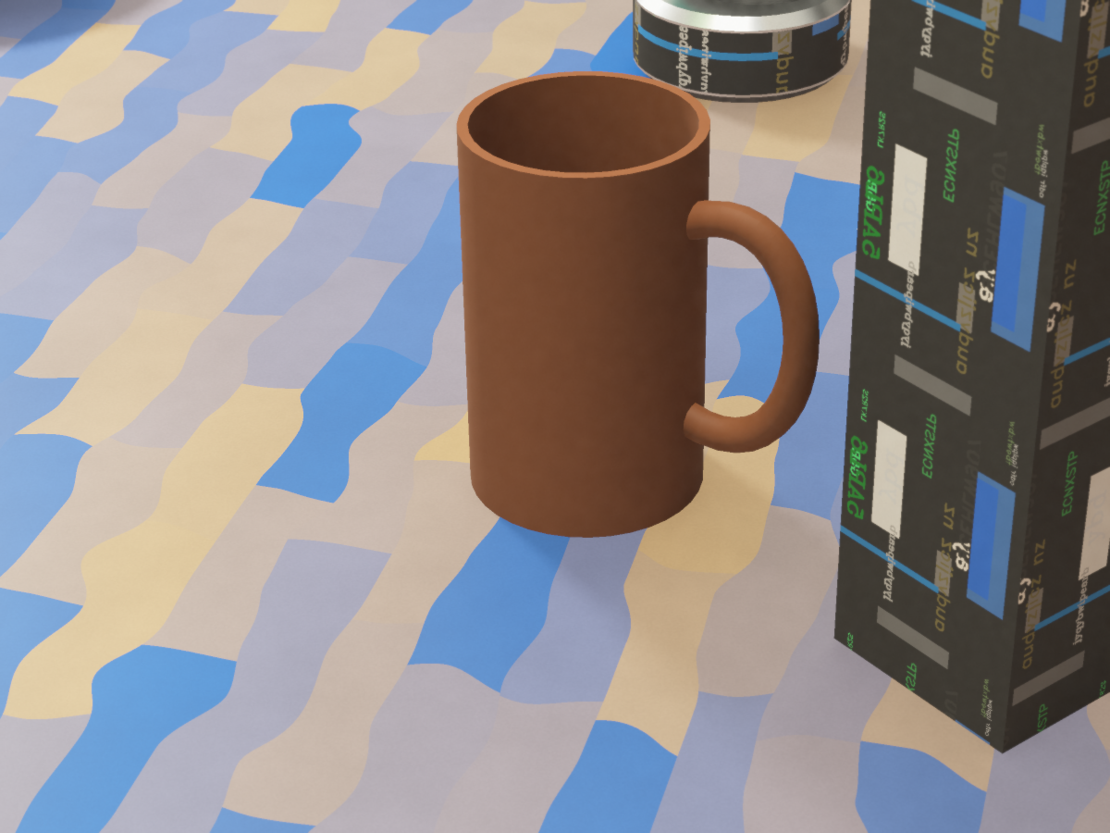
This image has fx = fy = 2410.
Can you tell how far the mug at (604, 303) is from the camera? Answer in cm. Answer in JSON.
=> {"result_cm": 63.3}
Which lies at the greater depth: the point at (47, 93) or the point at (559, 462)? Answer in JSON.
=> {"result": "point at (47, 93)"}
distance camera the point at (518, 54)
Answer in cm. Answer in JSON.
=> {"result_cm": 96.3}
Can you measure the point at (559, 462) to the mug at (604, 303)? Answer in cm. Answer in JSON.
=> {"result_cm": 5.1}
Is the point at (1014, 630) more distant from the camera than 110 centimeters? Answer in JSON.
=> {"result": false}
